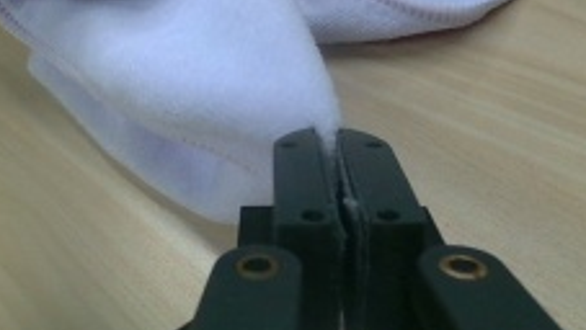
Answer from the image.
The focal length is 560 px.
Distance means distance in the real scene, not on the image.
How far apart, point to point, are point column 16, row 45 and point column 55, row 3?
It comes to 8.4 centimetres.
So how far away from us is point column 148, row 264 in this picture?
Roughly 17.2 centimetres.
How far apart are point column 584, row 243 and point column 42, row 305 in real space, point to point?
About 15.6 centimetres, straight-line.
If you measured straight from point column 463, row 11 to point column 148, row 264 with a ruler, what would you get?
About 13.4 centimetres, straight-line.
